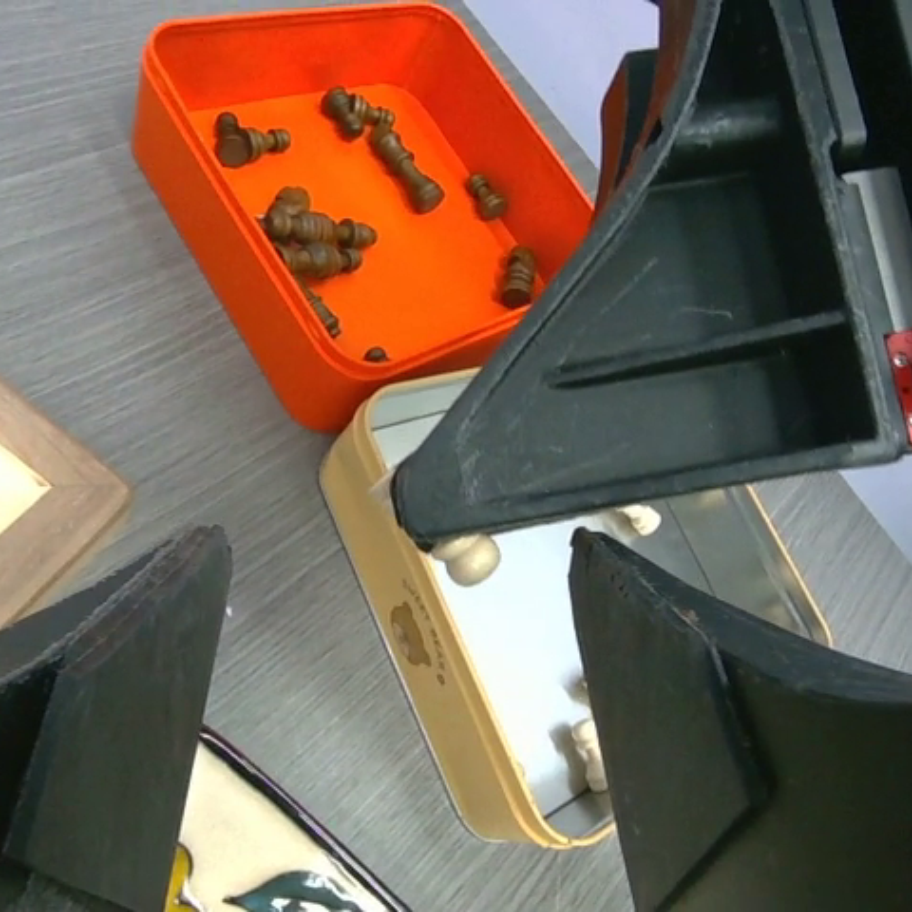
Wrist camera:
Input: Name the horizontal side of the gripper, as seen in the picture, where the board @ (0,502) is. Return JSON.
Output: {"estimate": "left"}
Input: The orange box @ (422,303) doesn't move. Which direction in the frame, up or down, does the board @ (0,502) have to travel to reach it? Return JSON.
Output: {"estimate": "up"}
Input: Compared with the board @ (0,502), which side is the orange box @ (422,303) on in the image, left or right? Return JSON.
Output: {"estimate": "right"}
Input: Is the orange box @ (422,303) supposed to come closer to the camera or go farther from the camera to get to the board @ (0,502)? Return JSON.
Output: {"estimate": "closer"}
